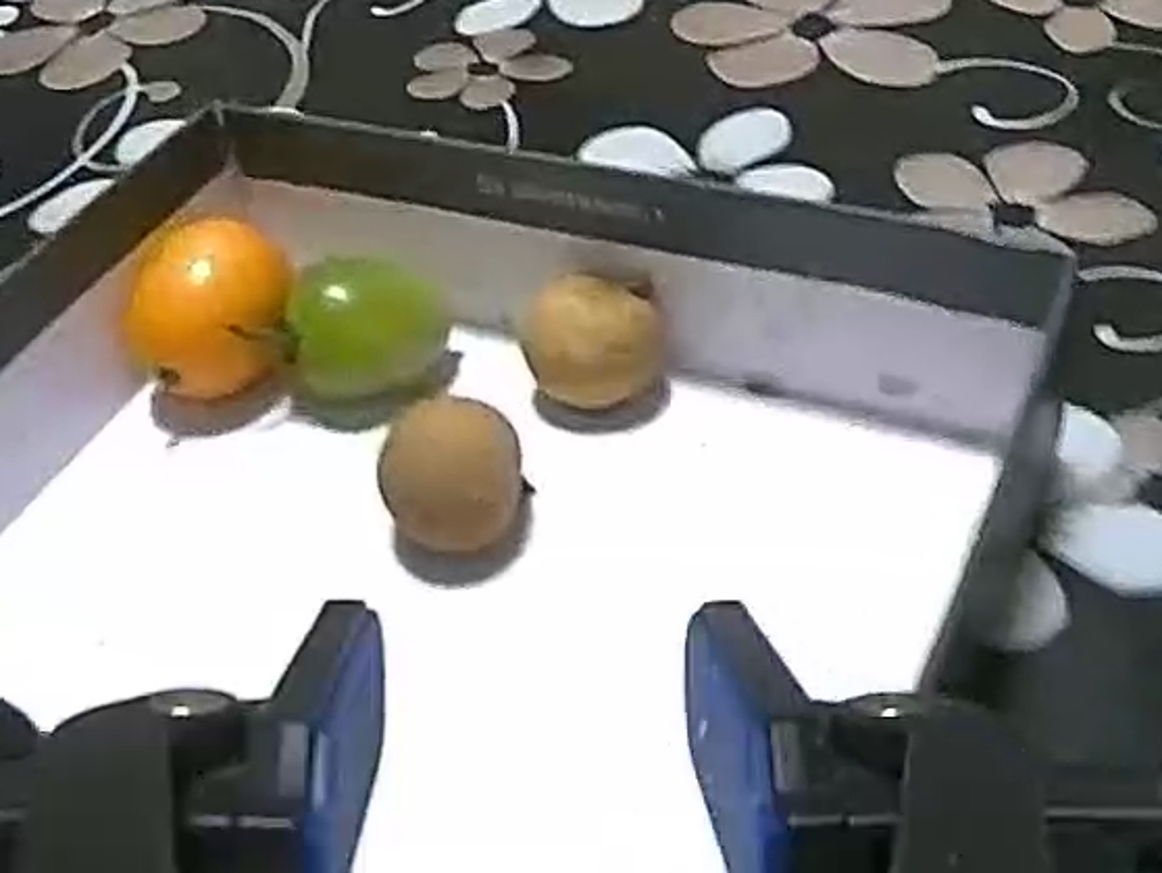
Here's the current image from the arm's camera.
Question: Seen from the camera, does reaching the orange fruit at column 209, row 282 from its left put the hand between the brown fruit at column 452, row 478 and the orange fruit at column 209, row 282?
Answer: No

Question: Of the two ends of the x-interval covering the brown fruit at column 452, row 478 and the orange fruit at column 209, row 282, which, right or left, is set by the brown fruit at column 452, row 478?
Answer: Right

